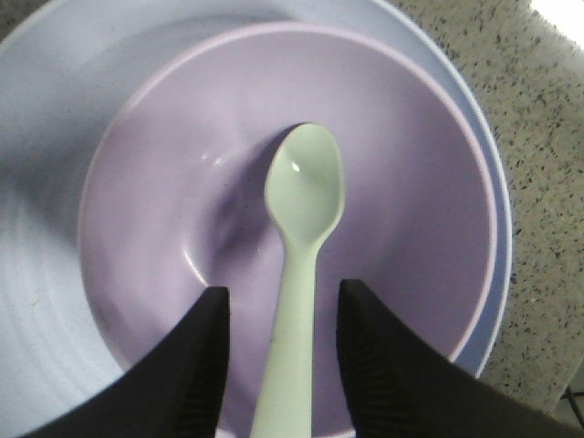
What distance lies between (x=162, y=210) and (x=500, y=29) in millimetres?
174

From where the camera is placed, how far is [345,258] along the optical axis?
0.193 meters

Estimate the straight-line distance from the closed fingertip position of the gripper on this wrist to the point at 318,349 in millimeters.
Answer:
58

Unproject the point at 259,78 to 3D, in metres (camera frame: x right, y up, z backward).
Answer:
(-0.009, 0.046, -0.171)

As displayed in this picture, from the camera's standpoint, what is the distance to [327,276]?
193 mm

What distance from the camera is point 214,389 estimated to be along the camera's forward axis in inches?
3.85

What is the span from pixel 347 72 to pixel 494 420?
0.135 metres

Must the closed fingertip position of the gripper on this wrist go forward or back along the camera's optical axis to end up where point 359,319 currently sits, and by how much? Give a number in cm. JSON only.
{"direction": "back", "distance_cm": 2.3}

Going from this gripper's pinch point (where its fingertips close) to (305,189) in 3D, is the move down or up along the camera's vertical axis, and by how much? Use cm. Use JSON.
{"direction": "up", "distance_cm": 3.4}

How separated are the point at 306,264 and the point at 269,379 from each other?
41 mm

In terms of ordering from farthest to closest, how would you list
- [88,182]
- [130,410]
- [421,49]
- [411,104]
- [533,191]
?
1. [533,191]
2. [421,49]
3. [411,104]
4. [88,182]
5. [130,410]

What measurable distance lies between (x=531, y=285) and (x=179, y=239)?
16.9 cm

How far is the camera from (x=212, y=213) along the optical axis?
0.190m

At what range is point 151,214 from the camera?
0.557ft

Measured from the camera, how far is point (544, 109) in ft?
0.718

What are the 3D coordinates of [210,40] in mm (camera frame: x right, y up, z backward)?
(-24, 52, -148)

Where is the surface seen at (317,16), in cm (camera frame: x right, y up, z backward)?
(1.4, 7.7, -19.1)

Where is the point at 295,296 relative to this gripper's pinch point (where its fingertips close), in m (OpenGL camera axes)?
(0.004, -0.002, -0.028)

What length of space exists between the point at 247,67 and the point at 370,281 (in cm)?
9.7

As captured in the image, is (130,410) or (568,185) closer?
(130,410)

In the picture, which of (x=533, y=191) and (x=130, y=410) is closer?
(x=130, y=410)

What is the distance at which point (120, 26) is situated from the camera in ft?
0.579

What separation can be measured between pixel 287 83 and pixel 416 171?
60 millimetres

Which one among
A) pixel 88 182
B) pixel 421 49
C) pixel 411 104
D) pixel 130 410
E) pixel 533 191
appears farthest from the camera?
pixel 533 191

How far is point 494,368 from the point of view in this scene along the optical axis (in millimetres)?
221

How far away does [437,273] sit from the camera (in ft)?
0.532

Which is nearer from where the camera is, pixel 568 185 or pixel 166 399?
pixel 166 399
